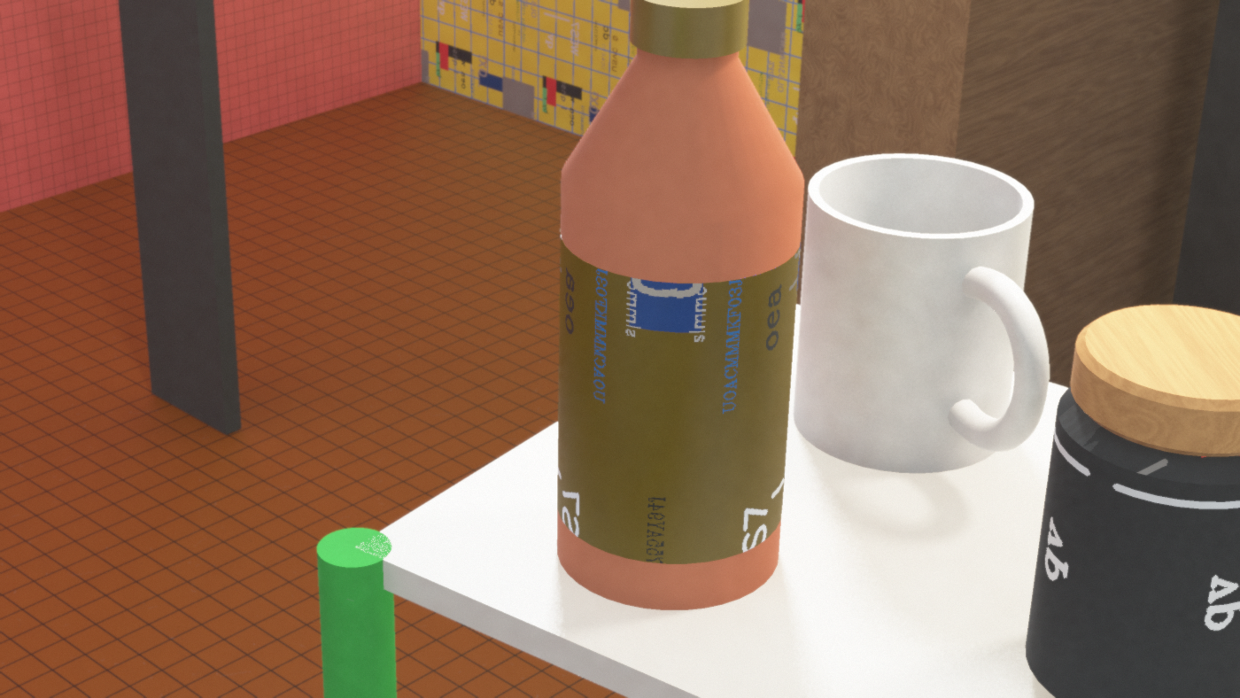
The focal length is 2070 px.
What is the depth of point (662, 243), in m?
0.518
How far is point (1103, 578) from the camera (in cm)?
50.0
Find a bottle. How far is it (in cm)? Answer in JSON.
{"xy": [677, 321], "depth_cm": 52.7}
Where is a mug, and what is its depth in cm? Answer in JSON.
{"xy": [917, 315], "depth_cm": 61.4}
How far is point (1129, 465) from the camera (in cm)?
48.5
